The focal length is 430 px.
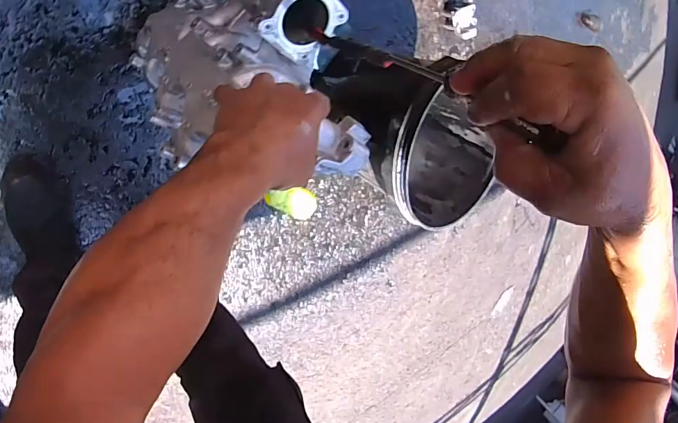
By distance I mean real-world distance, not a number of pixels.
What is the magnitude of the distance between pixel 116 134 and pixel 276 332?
77.0 centimetres

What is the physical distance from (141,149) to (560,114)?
0.733 m

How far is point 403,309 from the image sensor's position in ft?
5.222

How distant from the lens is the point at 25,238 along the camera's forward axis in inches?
26.00

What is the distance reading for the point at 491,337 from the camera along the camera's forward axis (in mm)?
2485

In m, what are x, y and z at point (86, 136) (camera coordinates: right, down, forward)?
(-0.442, -0.135, 0.655)

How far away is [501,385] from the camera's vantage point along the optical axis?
3536mm

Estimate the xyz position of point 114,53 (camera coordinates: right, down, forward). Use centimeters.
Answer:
(-37.1, -27.4, 62.0)

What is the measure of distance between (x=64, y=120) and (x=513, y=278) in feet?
7.258

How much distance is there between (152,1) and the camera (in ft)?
2.055

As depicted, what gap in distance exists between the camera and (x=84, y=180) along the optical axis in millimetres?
694

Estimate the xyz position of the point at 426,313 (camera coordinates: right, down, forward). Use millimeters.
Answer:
(379, 415, 1733)

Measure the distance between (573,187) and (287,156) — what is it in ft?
0.702

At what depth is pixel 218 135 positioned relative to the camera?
12.24 inches

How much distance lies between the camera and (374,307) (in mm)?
1475

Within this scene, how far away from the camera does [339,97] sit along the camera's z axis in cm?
85.4

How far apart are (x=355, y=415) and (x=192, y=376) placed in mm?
1505
